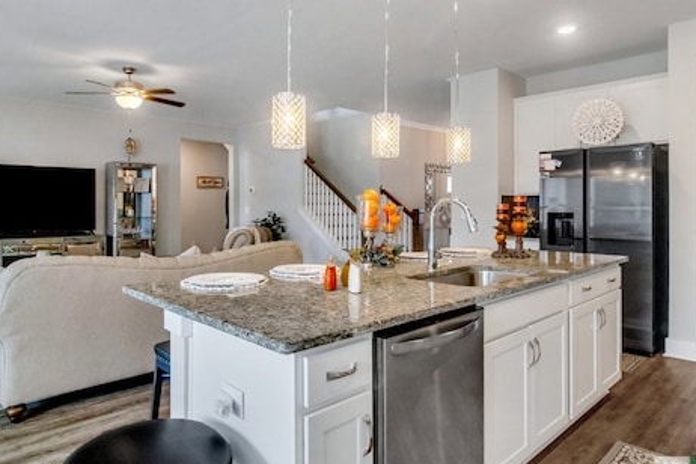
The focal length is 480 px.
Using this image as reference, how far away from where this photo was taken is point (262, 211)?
27.0ft

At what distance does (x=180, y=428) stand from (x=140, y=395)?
1.91 m

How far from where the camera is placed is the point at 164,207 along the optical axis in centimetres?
768

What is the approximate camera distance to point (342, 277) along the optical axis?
2180 millimetres

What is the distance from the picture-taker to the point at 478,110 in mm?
5186

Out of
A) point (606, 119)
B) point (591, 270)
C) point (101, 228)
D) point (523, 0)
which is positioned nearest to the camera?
point (591, 270)

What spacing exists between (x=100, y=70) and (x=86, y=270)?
299 cm

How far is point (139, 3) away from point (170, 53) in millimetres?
1150

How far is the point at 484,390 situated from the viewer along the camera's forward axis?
2.01 m

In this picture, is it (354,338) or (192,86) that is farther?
(192,86)

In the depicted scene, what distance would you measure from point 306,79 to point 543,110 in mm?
2585

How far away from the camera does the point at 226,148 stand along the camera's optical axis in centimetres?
945

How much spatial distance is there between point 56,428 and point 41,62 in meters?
3.66

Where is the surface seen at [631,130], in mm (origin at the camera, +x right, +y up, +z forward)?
(2598, 944, 4429)

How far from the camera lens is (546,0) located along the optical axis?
3359 millimetres

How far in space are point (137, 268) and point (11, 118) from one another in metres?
4.81

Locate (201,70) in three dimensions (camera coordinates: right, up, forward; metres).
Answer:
(-1.59, 1.75, 4.96)

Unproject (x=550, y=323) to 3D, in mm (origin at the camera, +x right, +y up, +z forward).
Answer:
(1010, -449, 2466)

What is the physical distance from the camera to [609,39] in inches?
167

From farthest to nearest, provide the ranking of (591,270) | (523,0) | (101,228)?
(101,228)
(523,0)
(591,270)

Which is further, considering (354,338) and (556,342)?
(556,342)

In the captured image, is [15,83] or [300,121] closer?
[300,121]

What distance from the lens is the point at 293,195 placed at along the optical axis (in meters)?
7.68
